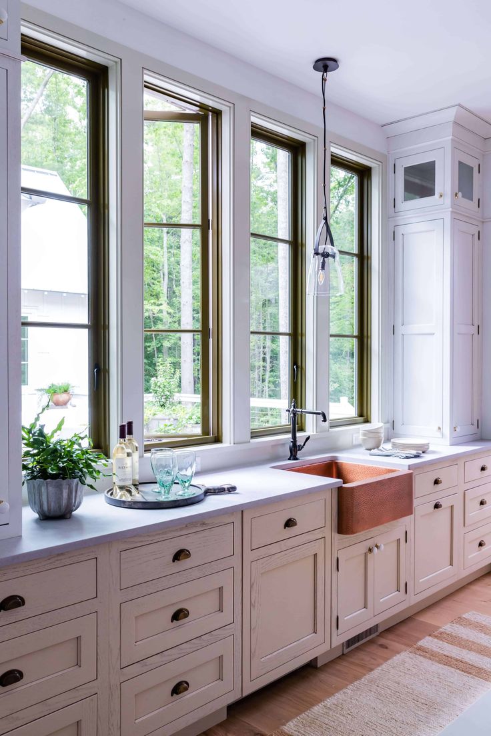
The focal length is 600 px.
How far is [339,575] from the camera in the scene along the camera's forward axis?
264cm

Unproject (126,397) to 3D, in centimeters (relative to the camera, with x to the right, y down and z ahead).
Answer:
(-49, 12, 248)

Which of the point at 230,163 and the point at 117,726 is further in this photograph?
the point at 230,163

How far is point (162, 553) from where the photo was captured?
1926 mm

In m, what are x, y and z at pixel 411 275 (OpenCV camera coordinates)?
(1.07, -0.60, 3.86)

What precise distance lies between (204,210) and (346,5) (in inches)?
41.8

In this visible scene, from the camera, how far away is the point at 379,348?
3.91 m

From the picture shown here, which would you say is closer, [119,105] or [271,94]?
[119,105]

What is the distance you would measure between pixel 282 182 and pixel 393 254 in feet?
3.20

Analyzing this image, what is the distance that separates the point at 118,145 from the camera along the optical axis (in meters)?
2.46

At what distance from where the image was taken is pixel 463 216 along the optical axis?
3.78 metres

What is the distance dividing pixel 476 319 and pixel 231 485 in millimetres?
2332

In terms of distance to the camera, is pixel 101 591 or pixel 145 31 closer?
pixel 101 591

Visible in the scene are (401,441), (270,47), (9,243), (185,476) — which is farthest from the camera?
(401,441)

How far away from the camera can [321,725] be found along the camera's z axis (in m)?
2.20

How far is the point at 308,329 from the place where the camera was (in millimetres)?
3463

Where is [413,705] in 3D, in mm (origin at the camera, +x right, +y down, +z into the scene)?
(656, 1315, 2342)

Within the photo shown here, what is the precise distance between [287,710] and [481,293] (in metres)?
2.86

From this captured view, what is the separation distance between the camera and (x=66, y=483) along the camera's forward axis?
1924 mm

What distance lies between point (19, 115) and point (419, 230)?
2698 mm

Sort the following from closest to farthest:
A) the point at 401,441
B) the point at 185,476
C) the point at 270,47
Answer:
the point at 185,476
the point at 270,47
the point at 401,441

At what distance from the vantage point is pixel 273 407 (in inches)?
131

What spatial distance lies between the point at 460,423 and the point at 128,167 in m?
2.54
